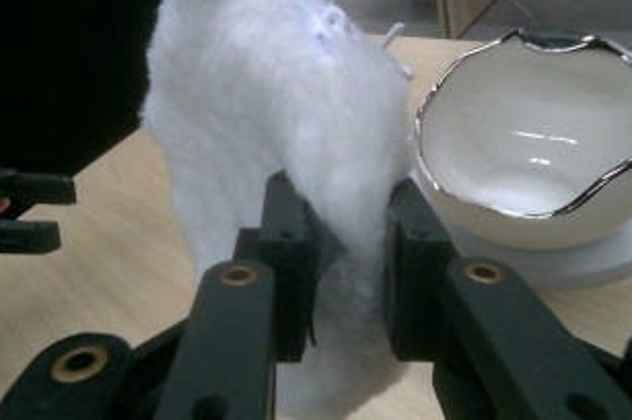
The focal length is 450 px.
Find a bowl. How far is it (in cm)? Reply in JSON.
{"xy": [495, 169], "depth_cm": 25.5}
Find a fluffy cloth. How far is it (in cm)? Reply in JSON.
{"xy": [276, 95], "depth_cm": 8.5}
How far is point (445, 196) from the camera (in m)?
0.255
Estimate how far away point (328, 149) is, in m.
0.082
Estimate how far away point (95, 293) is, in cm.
37.7
